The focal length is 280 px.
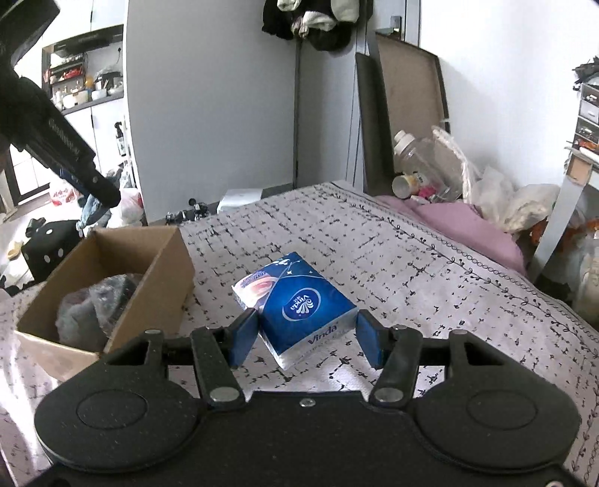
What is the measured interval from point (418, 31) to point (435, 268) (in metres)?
0.931

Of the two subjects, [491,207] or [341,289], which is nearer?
[341,289]

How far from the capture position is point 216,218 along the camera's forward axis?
0.510m

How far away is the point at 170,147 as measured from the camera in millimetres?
1192

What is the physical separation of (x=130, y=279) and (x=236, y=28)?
1360 millimetres

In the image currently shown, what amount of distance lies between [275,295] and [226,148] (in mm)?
1410

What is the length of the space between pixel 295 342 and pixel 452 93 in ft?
3.313

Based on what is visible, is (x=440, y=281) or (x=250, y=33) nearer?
(x=440, y=281)

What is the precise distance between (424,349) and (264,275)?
10.4 centimetres

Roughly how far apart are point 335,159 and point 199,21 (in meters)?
1.009

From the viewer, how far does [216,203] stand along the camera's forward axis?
145.3 centimetres

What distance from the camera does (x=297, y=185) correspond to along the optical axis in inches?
68.60

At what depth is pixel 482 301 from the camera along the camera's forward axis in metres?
0.329

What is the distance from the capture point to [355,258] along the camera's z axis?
419mm

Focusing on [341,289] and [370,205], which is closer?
[341,289]

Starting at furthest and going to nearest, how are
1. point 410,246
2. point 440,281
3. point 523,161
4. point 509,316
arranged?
point 523,161 > point 410,246 > point 440,281 > point 509,316

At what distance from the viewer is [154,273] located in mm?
251

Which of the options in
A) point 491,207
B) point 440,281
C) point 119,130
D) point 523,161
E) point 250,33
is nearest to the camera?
point 440,281

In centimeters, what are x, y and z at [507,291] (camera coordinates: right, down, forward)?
(29.9, 6.6, 33.6)

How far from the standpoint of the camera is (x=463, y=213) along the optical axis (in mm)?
530

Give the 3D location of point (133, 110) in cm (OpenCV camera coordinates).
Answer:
(-79.9, -62.8, 98.8)

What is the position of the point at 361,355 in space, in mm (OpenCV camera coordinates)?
(57, 115, 278)

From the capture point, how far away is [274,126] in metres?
1.481
